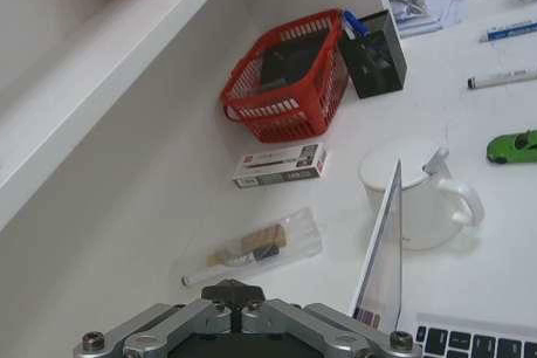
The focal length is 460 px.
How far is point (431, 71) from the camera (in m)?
0.737
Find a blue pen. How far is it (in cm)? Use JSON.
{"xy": [531, 22], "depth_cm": 67.4}
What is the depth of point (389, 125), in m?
0.689
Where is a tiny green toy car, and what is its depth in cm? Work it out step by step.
Location: (529, 144)
Endpoints: (530, 130), (532, 163)
Size in the image = √((532 − 530)² + (163 − 130)²) = 33 px
Actual size ≈ 3.6 cm
Depth = focal length × actual size / size in the image = 460 × 3.6 / 33 = 50.2 cm
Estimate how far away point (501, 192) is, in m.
0.503
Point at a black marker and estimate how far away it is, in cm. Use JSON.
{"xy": [522, 75], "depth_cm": 60.7}
